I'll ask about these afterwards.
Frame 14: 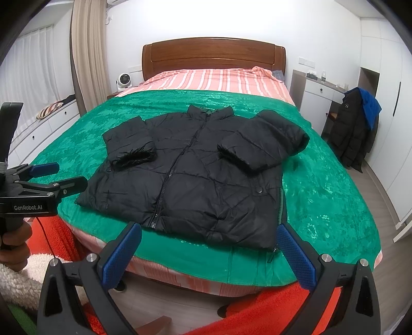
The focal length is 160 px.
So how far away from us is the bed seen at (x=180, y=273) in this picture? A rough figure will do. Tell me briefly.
Its depth is about 28 centimeters.
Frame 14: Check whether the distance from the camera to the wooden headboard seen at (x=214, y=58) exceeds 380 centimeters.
no
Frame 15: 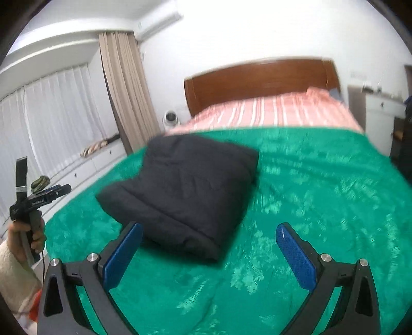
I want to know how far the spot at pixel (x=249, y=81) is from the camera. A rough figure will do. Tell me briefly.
Roughly 144 centimeters from the viewpoint.
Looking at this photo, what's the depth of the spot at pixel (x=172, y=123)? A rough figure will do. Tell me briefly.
The depth is 209 centimeters.
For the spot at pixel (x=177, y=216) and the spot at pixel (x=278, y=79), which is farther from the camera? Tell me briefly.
It would be the spot at pixel (x=278, y=79).
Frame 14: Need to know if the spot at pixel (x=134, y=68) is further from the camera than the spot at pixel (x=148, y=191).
yes
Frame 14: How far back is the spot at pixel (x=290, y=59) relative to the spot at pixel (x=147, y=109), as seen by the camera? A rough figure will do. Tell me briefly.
Depth difference is 67 centimeters.
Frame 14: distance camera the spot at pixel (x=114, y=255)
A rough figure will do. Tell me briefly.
Looks like 7 centimeters.
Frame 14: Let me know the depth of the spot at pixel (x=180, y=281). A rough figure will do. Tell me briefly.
The depth is 32 centimeters.
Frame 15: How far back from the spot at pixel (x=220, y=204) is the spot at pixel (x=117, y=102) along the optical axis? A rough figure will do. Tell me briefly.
Estimated 154 centimeters.
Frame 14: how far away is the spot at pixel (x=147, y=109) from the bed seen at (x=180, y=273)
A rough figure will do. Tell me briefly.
The distance is about 82 centimeters.
